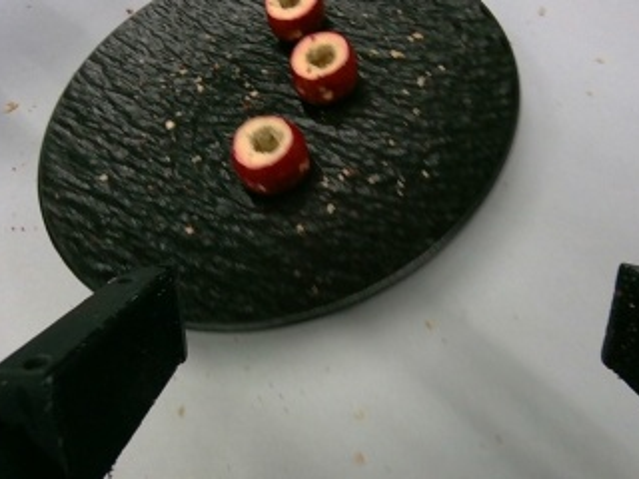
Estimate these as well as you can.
Looking from the camera, how much further away is the spot at <190, 52> than the spot at <216, 388>, in cm? -> approximately 7.0 cm
What depth does the camera see the spot at <18, 160> at, in cm? -> approximately 23.9 cm
Does the spot at <282, 194> appear deeper in the image than the spot at <92, 312>? -> yep
From the viewpoint of this shot, is the spot at <480, 154> under 35 cm away? -> yep
From the viewpoint of this shot, is the spot at <588, 298> under 7 cm away? -> nope
